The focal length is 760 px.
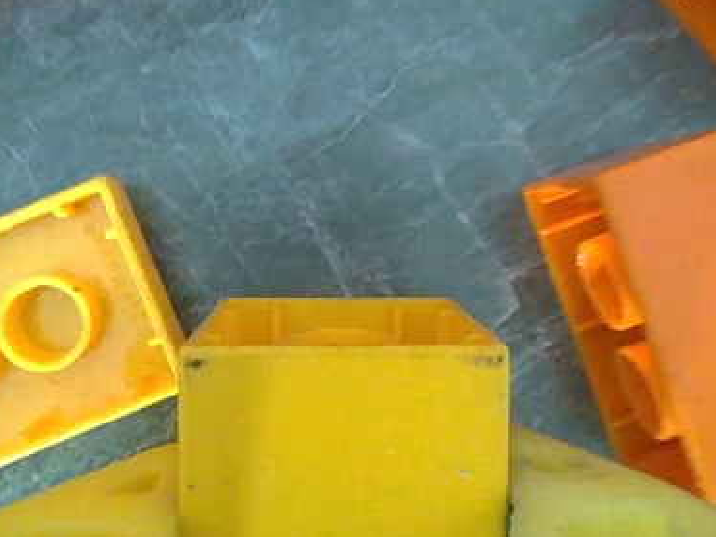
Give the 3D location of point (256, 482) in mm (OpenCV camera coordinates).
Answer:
(-9, 20, 72)

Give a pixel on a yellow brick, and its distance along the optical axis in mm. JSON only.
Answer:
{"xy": [345, 472], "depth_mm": 72}

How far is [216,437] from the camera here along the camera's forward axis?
0.236 ft

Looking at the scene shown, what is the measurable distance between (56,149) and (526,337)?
7.9 cm

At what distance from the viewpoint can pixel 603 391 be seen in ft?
0.40

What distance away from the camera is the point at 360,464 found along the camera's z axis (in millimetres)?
72

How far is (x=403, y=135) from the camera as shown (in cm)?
11.8

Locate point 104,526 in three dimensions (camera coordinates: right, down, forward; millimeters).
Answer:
(-24, 24, 73)

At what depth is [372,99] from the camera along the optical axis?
4.63 inches

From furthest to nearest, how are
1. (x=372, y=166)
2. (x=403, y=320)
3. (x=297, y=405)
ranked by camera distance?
1. (x=372, y=166)
2. (x=403, y=320)
3. (x=297, y=405)

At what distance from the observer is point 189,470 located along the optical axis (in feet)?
0.24

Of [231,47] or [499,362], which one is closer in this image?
[499,362]

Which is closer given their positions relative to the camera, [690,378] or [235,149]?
[690,378]

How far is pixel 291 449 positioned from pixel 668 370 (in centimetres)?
4.7

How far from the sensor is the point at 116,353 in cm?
10.9

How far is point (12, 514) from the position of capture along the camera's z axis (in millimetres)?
73

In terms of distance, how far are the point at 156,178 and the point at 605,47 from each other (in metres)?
0.07

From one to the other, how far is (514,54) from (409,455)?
0.236ft
